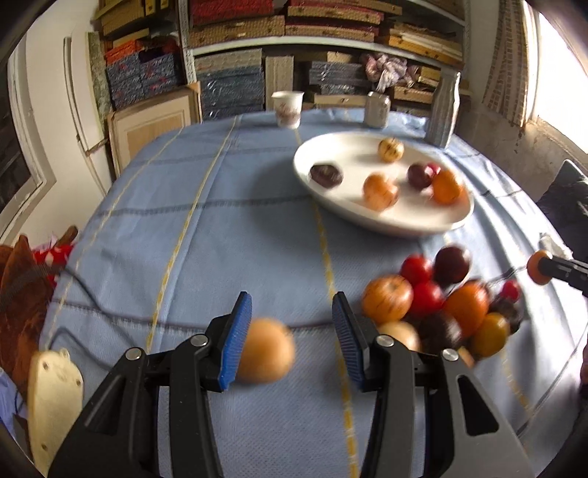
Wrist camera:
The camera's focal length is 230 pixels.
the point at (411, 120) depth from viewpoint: 56 cm.
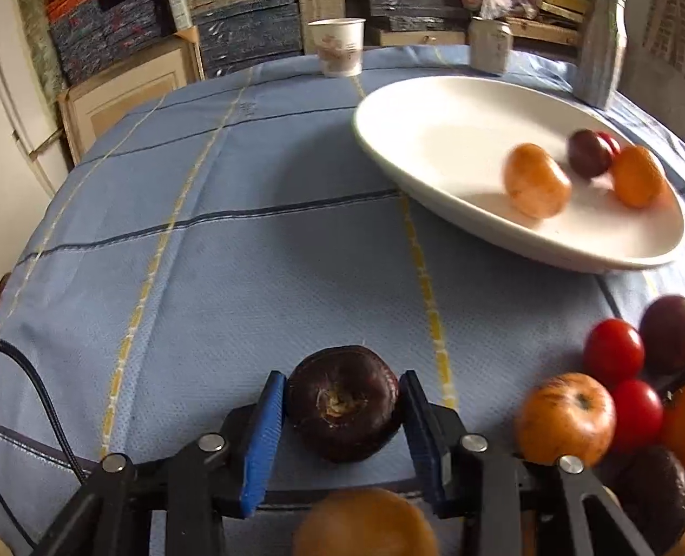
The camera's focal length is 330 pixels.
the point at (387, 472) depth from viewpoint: 11 cm.
